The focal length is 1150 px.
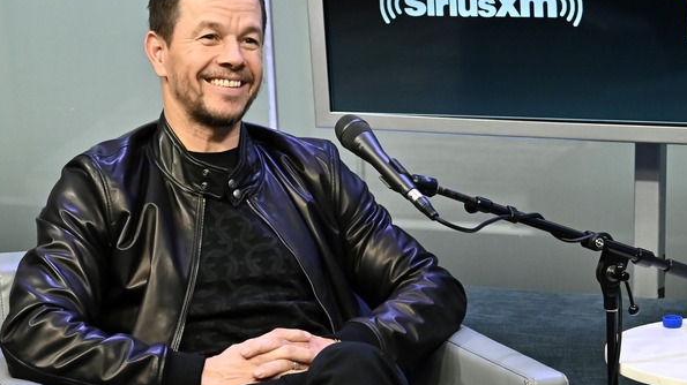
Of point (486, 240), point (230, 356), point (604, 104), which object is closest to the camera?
point (230, 356)

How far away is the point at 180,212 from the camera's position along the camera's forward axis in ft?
7.71

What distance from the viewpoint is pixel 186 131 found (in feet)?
7.89

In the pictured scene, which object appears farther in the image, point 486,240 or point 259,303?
point 486,240

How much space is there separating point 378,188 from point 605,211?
29.2 inches

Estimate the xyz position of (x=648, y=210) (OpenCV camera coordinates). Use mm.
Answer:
(821, 48, 3120)

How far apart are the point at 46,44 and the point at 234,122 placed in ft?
5.29

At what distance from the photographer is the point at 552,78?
302 cm

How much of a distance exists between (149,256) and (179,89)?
1.17ft

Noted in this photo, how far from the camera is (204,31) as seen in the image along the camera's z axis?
237 cm

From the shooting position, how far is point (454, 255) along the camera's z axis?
149 inches

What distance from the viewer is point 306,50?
375 cm

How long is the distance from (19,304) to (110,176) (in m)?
0.33

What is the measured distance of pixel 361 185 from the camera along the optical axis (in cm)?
255

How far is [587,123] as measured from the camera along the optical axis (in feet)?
9.86

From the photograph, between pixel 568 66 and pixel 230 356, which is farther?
pixel 568 66

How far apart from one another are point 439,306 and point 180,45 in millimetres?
756

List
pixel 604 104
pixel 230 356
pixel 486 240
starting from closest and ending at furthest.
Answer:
1. pixel 230 356
2. pixel 604 104
3. pixel 486 240

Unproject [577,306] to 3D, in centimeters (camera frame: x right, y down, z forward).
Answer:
(66, 32, 325)

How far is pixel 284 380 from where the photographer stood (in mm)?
2068

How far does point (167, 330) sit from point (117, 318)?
0.13m

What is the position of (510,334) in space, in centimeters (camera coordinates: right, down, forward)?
(44, 37, 301)

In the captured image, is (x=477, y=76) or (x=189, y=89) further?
(x=477, y=76)
